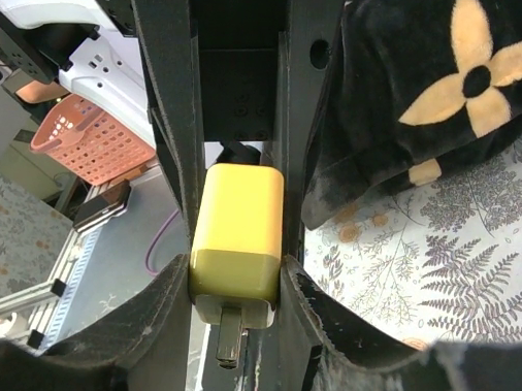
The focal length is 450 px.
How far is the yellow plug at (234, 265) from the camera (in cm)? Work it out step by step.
Physical span ≈ 6.2 cm
Edge pixels: (227, 366), (242, 165)
Span in pixels = √((242 - 227)² + (366 - 165)²) = 202 px
Distance = focal length × physical span / span in pixels = 450 × 6.2 / 202 = 13.8 cm
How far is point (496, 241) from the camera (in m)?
0.43
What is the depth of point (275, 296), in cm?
12.9
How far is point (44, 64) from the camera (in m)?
0.48
